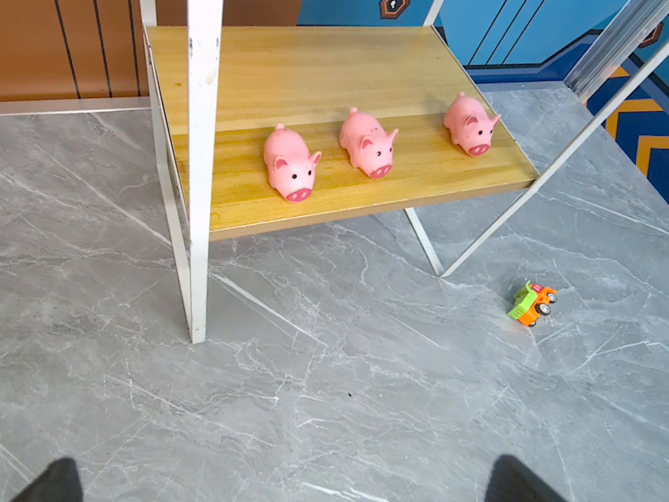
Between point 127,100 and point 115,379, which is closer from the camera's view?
point 115,379

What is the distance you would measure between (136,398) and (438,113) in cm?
34.6

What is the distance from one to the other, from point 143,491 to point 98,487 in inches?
1.30

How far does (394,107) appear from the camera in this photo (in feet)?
1.196

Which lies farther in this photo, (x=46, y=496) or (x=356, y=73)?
(x=356, y=73)

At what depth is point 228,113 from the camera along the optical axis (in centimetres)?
30.5

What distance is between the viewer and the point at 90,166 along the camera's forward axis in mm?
431

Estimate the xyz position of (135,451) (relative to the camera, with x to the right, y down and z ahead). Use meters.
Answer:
(-0.159, 0.148, 0.320)

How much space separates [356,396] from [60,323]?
275 millimetres

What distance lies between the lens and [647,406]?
19.52 inches

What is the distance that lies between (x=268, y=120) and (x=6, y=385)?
0.288m

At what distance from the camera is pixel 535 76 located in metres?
0.812

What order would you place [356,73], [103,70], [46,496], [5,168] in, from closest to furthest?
1. [46,496]
2. [356,73]
3. [5,168]
4. [103,70]

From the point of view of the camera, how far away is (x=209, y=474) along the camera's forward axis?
32.9 centimetres

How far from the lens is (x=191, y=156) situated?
189 millimetres

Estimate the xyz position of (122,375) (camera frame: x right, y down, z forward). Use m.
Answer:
(-0.182, 0.100, 0.343)

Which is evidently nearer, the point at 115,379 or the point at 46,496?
the point at 46,496

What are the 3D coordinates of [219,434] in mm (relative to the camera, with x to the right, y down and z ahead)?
(-98, 144, 345)

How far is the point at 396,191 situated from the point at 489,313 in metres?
0.243

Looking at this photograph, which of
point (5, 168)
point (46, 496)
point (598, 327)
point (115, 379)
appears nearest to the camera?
point (46, 496)

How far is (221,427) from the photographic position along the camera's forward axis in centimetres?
34.8

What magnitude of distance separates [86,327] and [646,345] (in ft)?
2.014

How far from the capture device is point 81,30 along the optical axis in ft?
1.431
